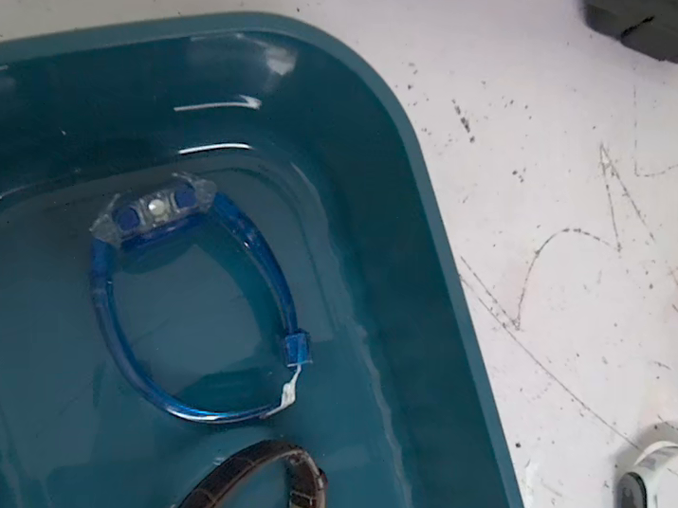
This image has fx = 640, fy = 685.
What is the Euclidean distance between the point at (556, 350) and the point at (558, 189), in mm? 72
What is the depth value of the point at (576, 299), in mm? 300
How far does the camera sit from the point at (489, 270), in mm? 288
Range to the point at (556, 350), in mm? 293
